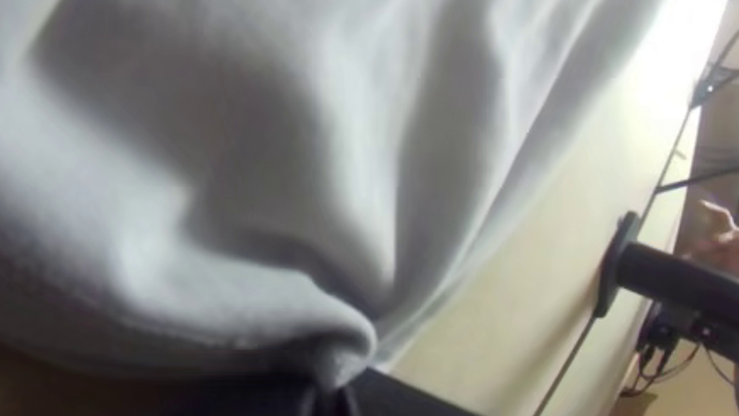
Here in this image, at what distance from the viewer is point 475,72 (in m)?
0.120

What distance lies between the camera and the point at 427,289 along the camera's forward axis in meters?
0.122

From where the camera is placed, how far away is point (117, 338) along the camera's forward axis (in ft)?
0.238

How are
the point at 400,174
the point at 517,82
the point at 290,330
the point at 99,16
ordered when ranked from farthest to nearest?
the point at 517,82
the point at 400,174
the point at 290,330
the point at 99,16

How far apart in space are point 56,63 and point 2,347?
39 mm

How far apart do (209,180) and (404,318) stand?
2.29 inches

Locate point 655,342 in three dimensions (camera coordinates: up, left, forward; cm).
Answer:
(-15.8, -34.8, 63.5)

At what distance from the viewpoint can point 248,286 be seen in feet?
0.277

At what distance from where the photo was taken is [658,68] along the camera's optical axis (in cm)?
28.0

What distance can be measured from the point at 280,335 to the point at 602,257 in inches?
9.60

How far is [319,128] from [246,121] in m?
0.012

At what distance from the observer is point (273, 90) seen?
8.2 centimetres

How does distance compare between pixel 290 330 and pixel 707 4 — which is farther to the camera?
pixel 707 4

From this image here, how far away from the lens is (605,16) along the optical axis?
176 millimetres

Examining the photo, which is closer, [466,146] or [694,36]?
[466,146]

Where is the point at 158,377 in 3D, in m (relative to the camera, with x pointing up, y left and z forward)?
(-0.026, 0.032, 0.082)

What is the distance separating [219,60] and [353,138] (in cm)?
2.9

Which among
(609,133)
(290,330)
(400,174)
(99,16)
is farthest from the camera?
(609,133)

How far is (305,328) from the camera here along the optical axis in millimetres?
87

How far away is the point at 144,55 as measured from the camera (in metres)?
0.068

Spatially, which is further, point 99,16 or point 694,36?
point 694,36

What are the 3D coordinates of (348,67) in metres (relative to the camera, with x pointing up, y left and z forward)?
(0.023, 0.003, 0.094)

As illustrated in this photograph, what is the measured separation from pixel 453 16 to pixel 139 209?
7.5 cm
